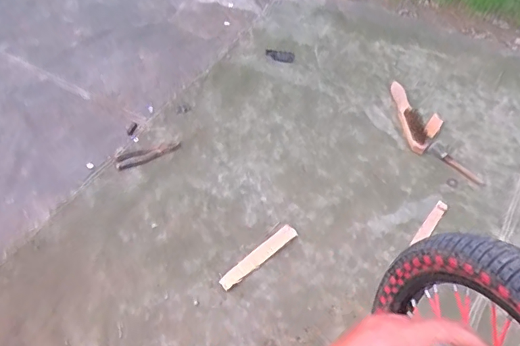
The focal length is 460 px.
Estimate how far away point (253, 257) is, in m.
1.022
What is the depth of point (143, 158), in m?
1.215
